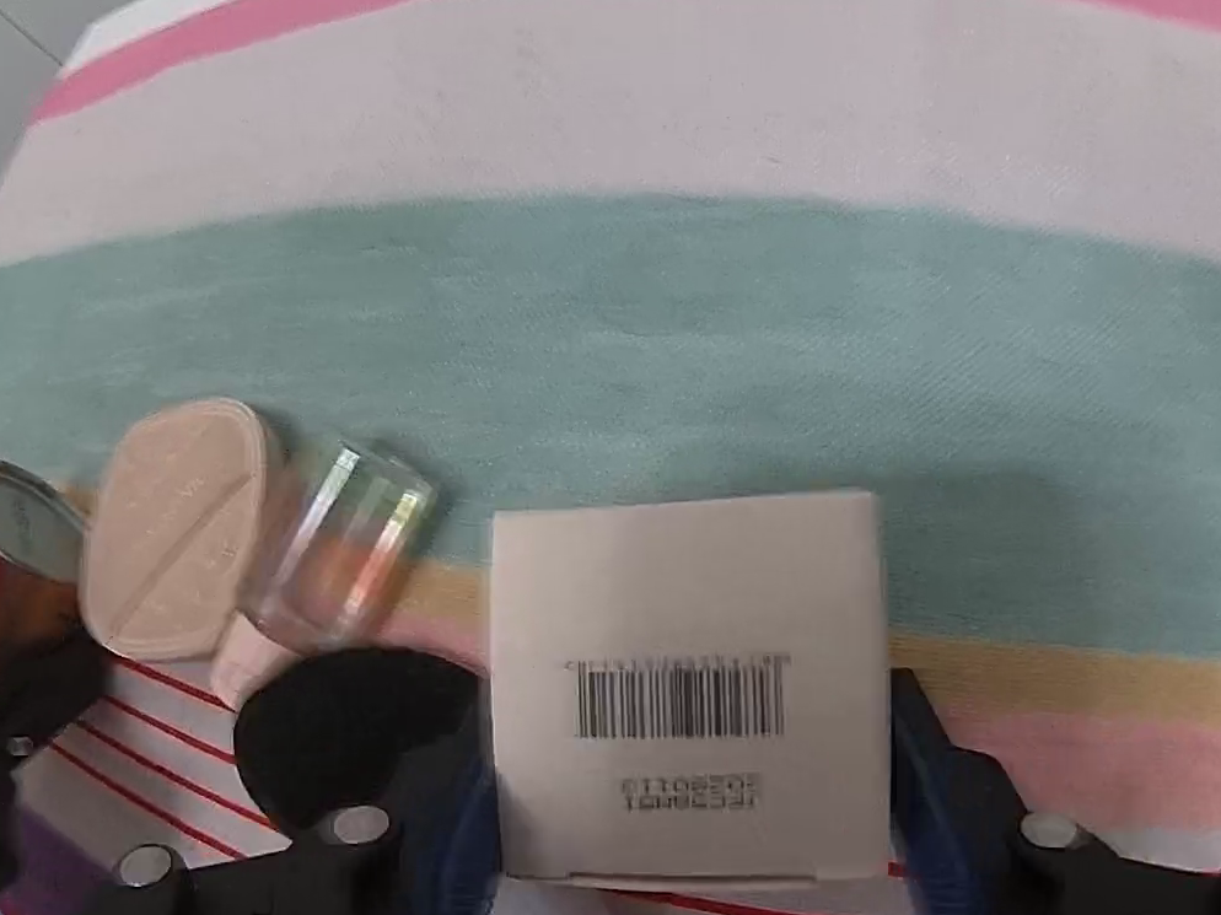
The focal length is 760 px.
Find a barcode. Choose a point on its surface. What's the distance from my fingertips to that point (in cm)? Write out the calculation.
Where the fingertips would meet: pixel (701, 694), depth ≈ 12.9 cm
Barcode: pixel (715, 696), depth ≈ 8.9 cm
Forward = object depth − fingertip depth = 8.9 − 12.9 = -4.0 cm
Right of the fingertips ≈ 0.1 cm
Down from the fingertips ≈ -1.1 cm
Distance = √(forward² + right² + down²) = √((-4.0)² + 0.1² + (-1.1)²) = 4.1 cm
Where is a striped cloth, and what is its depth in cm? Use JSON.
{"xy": [1036, 236], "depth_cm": 13.8}
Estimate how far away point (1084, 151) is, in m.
0.141
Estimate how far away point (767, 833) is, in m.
0.086
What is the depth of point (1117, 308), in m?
0.132
